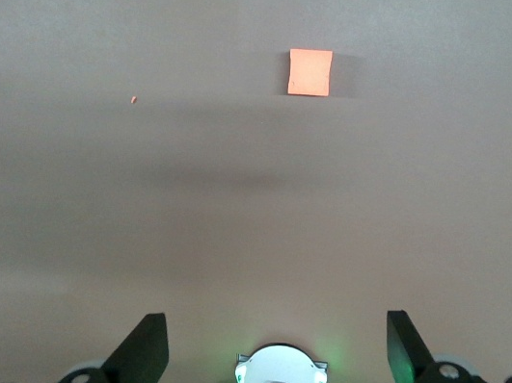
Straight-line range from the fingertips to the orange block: 0.427 metres.
